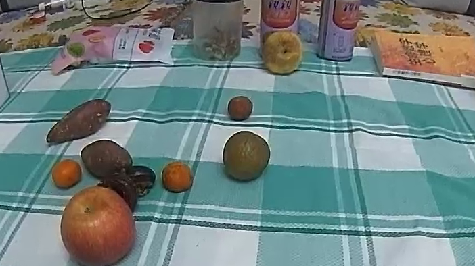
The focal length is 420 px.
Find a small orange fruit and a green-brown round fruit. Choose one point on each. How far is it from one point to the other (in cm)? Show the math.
Small orange fruit: pixel (67, 170), depth ≈ 40.2 cm
Green-brown round fruit: pixel (247, 152), depth ≈ 41.1 cm
Gap across the image ≈ 19.6 cm
Depth gap = 41.1 - 40.2 = 0.9 cm
Total distance = √(gap across the image² + depth gap²) = √(19.6² + 0.9²) = 19.6 cm
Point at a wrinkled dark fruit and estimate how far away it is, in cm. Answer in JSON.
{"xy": [85, 118], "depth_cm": 47.3}
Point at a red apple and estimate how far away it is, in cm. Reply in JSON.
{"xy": [97, 219], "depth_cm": 31.2}
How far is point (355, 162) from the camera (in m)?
0.47
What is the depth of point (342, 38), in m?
0.66
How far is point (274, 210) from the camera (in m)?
0.40
